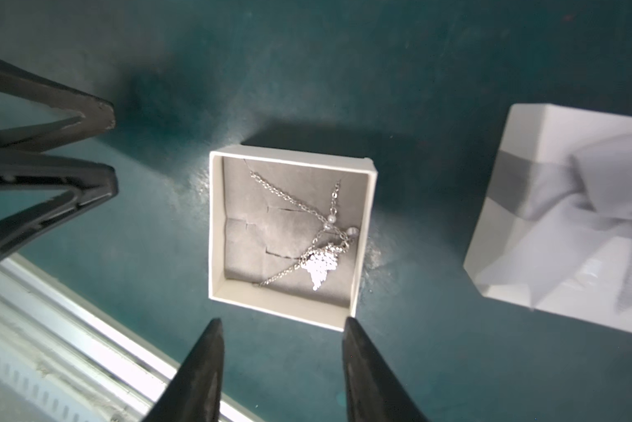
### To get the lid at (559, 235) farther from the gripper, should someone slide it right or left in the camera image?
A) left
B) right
B)

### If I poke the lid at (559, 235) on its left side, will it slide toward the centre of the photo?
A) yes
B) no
B)

